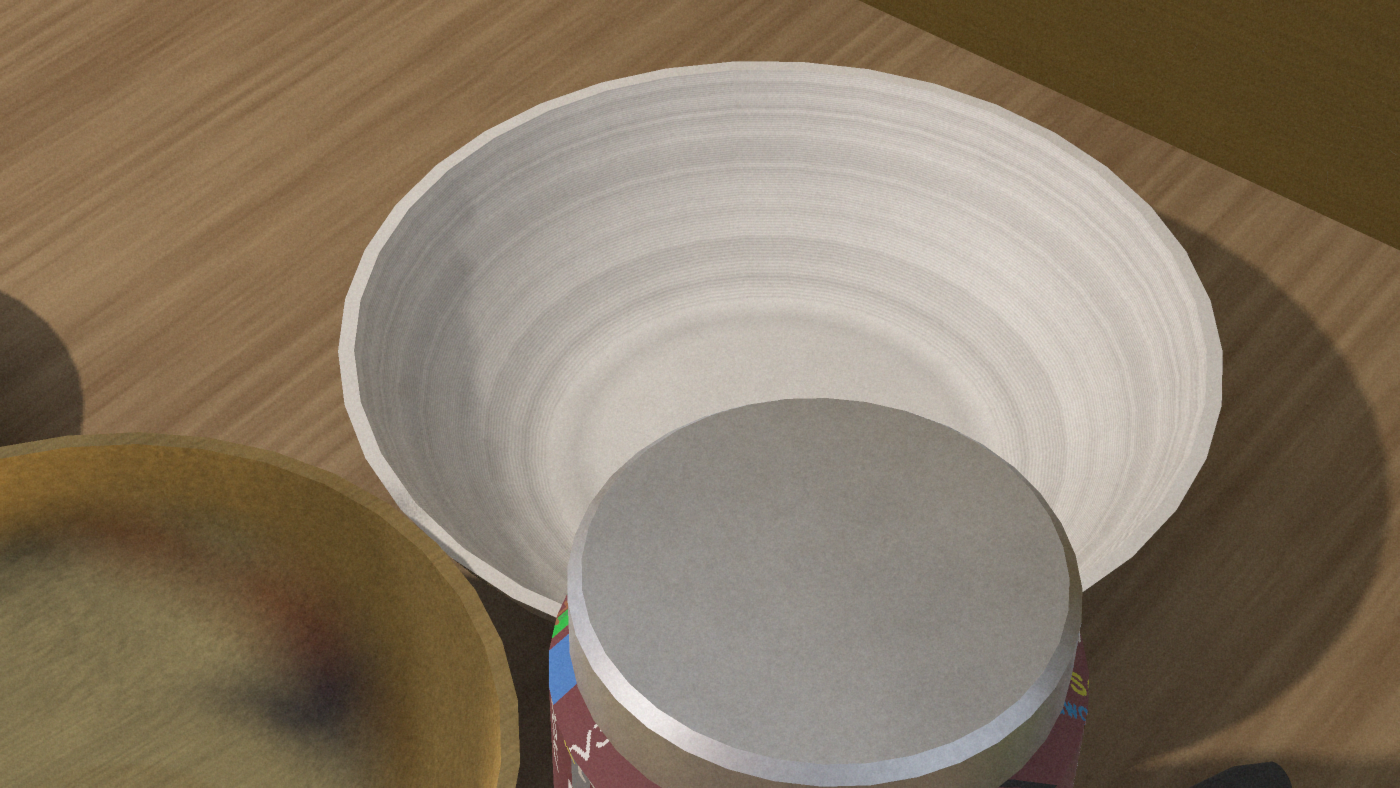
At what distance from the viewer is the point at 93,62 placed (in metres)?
0.597

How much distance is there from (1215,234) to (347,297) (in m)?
0.200

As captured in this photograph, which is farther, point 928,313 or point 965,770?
point 928,313

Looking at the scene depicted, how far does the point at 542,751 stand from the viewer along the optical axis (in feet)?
1.477

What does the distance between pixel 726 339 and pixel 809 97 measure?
0.057m

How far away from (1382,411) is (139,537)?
254mm

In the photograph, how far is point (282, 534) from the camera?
0.446m

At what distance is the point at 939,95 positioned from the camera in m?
0.528

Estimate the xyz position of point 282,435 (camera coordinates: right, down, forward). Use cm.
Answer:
(-8.5, 0.8, 50.7)

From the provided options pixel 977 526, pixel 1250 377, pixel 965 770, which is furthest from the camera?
pixel 1250 377

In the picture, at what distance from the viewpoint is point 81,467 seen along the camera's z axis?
445mm

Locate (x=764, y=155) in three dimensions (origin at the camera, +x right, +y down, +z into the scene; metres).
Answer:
(0.014, -0.052, 0.537)

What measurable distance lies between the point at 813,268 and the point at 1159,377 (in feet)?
0.283

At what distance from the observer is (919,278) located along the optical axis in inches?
20.82

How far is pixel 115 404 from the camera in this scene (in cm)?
51.3

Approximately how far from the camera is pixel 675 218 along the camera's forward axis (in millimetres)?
534

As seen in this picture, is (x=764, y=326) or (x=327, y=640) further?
(x=764, y=326)
